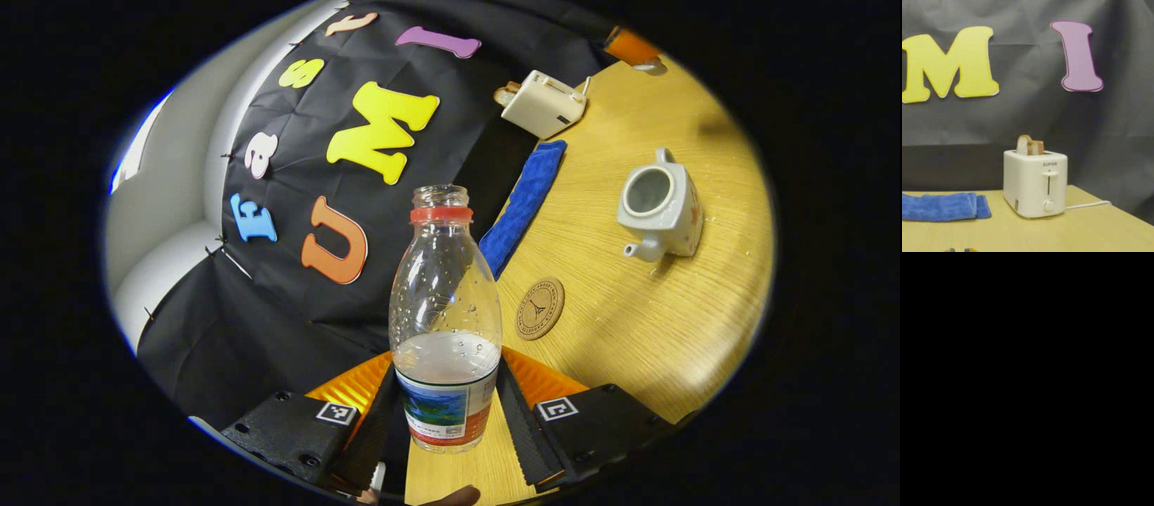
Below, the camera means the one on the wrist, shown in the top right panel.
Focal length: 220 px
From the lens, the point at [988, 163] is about 0.714 metres away.
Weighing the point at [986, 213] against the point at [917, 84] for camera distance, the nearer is the point at [986, 213].
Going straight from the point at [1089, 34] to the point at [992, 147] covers 0.591 metres.
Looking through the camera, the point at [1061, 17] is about 0.754 metres away.
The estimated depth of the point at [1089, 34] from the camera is 0.744 metres.
